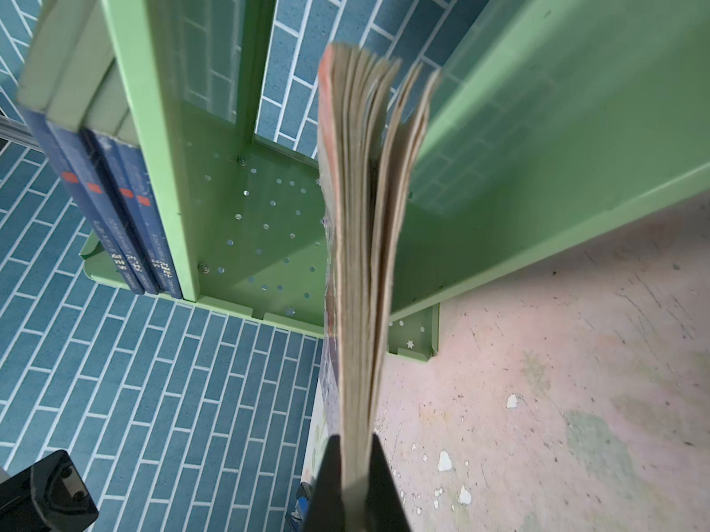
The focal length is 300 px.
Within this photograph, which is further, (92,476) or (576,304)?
(92,476)

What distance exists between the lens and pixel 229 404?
0.698 meters

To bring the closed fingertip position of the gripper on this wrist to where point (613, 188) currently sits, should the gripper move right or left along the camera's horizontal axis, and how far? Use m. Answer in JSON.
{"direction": "right", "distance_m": 0.090}

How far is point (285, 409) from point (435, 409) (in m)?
0.528

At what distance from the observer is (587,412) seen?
200 mm

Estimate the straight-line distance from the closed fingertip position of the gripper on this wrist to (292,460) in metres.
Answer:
0.751

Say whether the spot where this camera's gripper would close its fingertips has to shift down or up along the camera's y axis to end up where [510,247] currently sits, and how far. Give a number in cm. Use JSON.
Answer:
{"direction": "up", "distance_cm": 6.2}

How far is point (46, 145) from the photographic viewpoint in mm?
112

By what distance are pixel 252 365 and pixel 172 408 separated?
7.34 inches

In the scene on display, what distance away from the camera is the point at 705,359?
0.160 metres

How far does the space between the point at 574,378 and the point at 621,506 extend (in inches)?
2.75

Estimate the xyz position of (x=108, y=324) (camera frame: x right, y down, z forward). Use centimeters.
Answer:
(-55.0, 12.3, 65.4)

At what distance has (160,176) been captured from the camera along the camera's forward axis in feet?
0.392

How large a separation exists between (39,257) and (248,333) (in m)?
0.470

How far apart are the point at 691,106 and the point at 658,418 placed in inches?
6.42

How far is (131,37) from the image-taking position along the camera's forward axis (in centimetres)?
7.8

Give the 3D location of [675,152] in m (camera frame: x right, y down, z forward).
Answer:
(0.094, -0.031, 0.092)

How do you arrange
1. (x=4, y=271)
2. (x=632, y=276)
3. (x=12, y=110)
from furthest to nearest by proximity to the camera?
(x=12, y=110)
(x=4, y=271)
(x=632, y=276)

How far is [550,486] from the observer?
20.6 cm

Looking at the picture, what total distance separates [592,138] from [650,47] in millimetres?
29

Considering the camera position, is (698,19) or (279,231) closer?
(698,19)

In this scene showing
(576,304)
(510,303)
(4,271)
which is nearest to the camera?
(576,304)

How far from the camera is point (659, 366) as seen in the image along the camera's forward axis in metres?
0.176

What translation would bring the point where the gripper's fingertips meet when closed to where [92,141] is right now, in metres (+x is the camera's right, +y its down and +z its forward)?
(-0.094, -0.097, 0.018)

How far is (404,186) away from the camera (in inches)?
2.91

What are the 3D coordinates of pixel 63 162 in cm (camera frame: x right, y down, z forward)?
(-11.5, -3.8, 11.9)

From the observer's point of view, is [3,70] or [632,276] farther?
[3,70]
